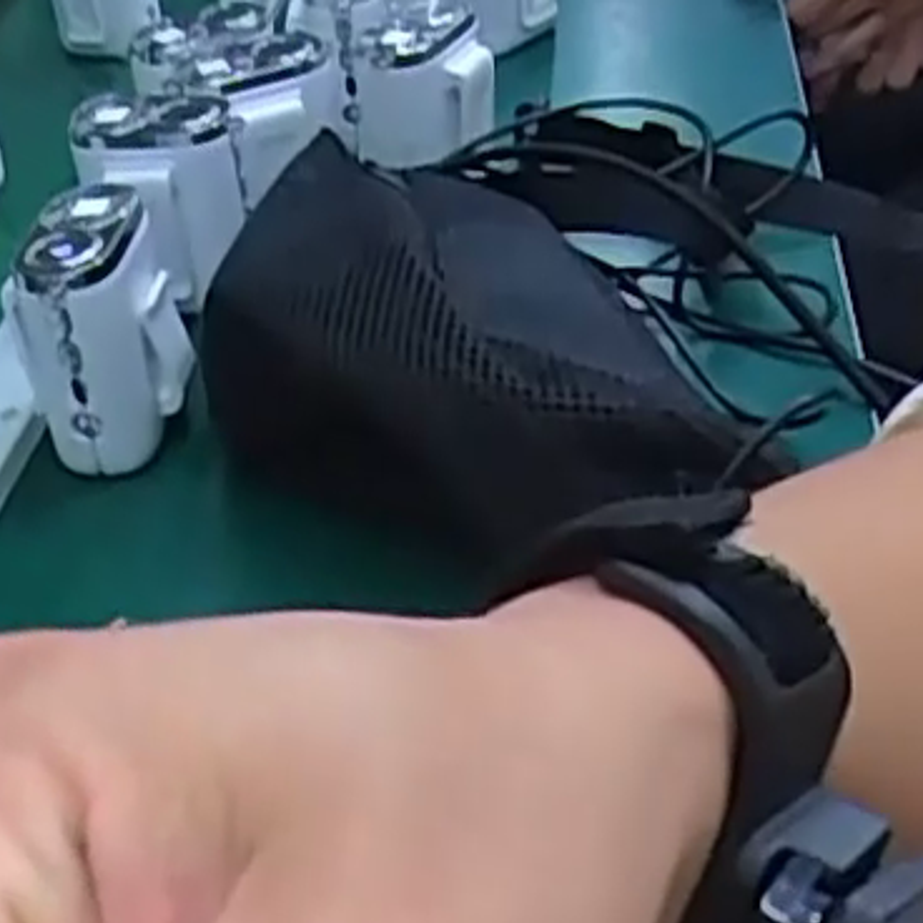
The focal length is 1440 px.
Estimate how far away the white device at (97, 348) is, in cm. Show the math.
Opposite edges: (50, 199), (143, 468)
Actual span ≈ 10.2 cm
Span in the image = sqrt((143 - 50)^2 + (468 - 199)^2) = 285 px
Distance from the camera = focal length * actual span / span in the image = 1440 * 10.2 / 285 = 51.5 cm
